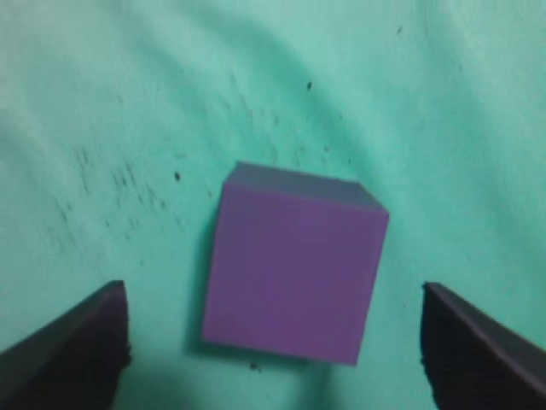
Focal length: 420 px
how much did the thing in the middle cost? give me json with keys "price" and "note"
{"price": null, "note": "can't tell the price from a photo"}
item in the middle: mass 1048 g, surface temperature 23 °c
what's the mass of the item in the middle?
its mass is 1048 g.
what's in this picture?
a purple cube-shaped block sits on a teal, speckled surface, with two dark gripper tips at the bottom corners.
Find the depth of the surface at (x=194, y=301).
Around 198 mm
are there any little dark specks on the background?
yes, there are small dark specks scattered over it.
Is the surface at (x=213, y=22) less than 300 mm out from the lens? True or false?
True
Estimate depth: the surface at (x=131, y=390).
Around 209 mm
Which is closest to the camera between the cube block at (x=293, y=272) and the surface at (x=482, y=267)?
The cube block at (x=293, y=272)
